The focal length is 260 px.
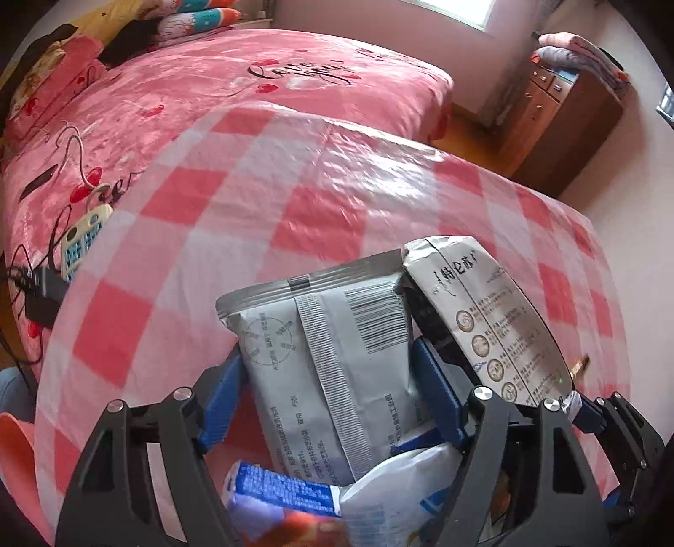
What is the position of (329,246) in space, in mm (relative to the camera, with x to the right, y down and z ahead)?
(-2, -18, 159)

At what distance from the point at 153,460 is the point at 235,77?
2.453 ft

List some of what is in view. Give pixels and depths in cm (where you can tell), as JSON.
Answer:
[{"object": "power strip", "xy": [82, 244]}, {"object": "silver snack bag", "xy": [324, 358], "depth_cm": 10.1}, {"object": "blue-edged wrapper", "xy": [282, 492]}, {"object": "brown wooden dresser", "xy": [565, 122]}]

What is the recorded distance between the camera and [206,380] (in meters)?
0.08

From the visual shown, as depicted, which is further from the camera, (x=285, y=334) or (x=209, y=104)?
(x=209, y=104)

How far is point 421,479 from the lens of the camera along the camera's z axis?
2.38 inches

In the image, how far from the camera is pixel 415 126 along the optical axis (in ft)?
1.72

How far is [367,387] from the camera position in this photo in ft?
0.32

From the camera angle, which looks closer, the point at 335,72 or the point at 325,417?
the point at 325,417

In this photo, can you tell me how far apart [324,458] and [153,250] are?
0.16 metres

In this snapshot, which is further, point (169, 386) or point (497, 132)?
point (497, 132)

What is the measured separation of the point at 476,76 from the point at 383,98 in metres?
1.88

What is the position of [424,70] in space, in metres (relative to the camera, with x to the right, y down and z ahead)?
(0.387, -0.872, 0.791)

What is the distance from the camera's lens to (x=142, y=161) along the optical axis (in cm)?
31.6

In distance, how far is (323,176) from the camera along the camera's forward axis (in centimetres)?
18.9

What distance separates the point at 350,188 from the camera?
18.7 centimetres

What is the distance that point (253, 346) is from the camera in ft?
0.34

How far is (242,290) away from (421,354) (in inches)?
3.33
